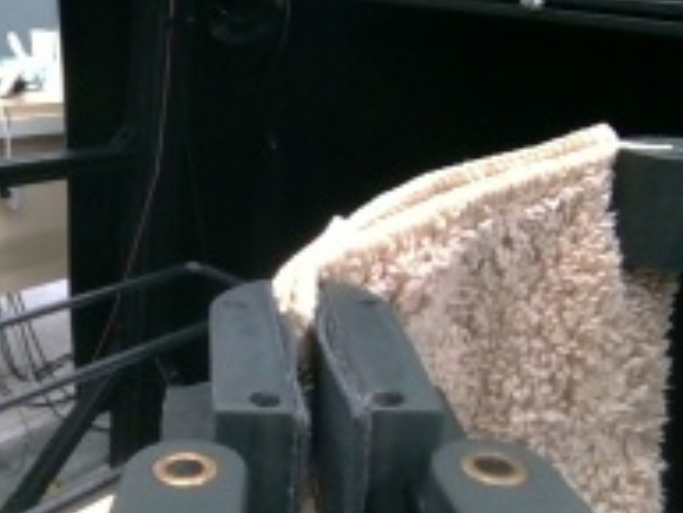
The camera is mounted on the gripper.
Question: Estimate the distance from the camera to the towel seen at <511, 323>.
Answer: 0.17 m

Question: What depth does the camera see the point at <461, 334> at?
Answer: 0.17 m

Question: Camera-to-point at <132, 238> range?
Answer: 1.38 m

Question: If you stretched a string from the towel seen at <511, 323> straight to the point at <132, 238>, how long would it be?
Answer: 1.28 m

